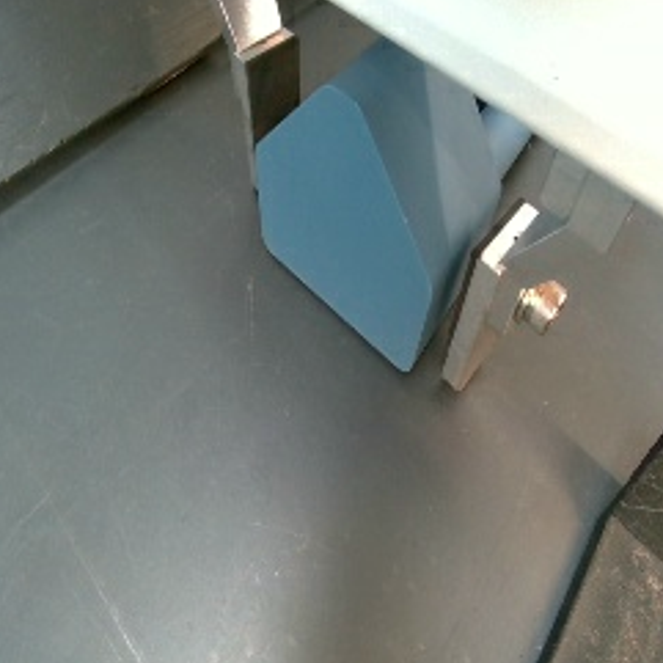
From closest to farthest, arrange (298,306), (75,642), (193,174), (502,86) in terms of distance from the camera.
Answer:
(502,86) < (75,642) < (298,306) < (193,174)

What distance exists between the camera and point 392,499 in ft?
0.396

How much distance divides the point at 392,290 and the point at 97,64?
0.143 meters

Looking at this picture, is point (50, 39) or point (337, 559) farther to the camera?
point (50, 39)

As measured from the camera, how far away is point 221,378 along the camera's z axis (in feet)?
0.445

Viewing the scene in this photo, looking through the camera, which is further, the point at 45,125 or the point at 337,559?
the point at 45,125

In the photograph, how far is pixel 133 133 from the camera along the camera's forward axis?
0.603ft

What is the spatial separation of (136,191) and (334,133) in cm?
10.1

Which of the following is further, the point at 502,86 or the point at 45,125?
the point at 45,125

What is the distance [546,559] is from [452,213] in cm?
7.4

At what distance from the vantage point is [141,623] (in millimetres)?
107

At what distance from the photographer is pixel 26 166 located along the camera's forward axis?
0.162 meters

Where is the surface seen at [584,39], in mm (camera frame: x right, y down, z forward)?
(37, -32, 62)

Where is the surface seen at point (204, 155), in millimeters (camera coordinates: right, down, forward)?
(-52, -55, 178)

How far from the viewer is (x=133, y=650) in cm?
10.5

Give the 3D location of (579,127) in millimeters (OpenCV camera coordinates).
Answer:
(36, -22, 62)

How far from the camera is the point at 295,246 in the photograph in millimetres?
141

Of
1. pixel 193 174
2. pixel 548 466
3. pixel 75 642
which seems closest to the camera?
pixel 75 642

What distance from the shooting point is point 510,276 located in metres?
0.105

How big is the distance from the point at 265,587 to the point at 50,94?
15.9 cm

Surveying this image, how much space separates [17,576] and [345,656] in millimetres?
87

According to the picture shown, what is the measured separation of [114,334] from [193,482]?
1.97 inches

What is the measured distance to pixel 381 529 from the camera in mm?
117
